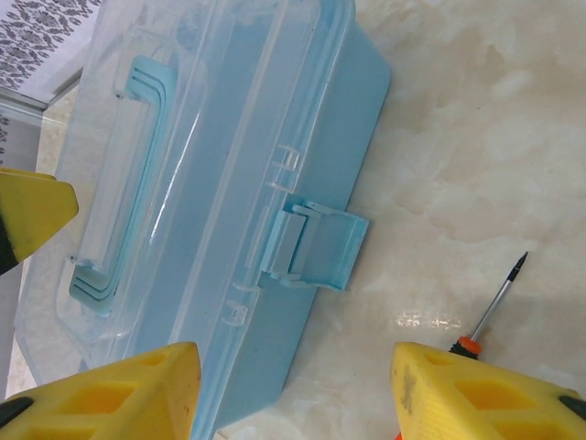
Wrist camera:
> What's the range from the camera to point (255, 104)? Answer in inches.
6.3 inches
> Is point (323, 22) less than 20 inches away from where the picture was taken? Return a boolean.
True
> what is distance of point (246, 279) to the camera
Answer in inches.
6.9 inches
